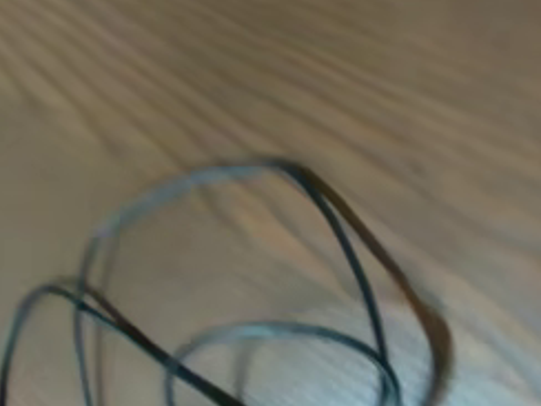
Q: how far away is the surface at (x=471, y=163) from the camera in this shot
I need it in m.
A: 0.286
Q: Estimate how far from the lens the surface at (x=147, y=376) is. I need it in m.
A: 0.370
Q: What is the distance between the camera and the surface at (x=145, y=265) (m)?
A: 0.381
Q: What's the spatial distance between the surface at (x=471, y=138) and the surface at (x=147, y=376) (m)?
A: 0.202
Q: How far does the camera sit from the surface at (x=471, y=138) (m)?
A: 0.287
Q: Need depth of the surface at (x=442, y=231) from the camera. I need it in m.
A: 0.289
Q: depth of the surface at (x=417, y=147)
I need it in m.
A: 0.300
